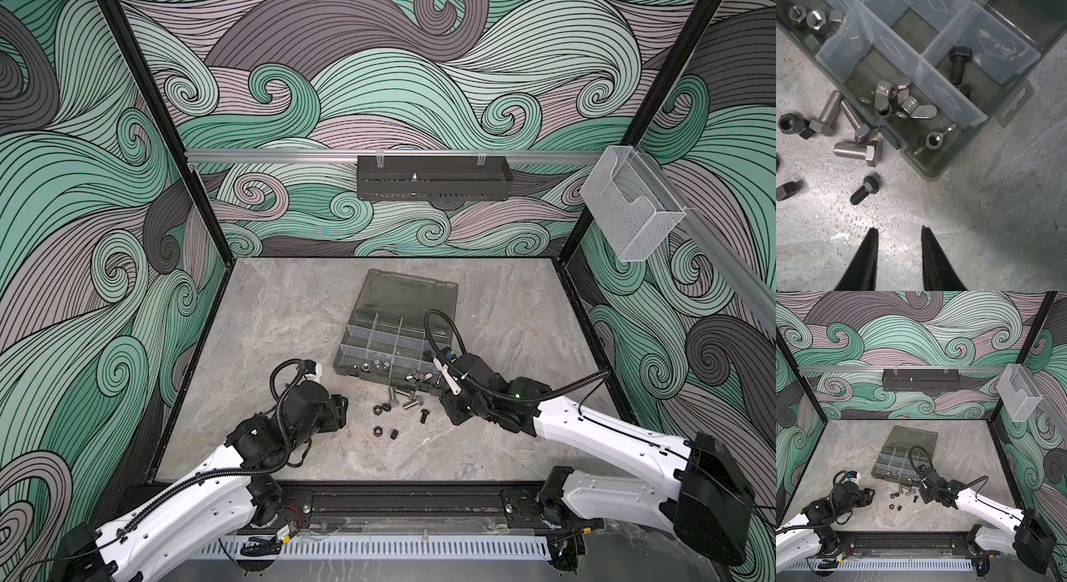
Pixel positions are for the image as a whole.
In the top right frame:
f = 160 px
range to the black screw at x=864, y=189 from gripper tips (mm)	86
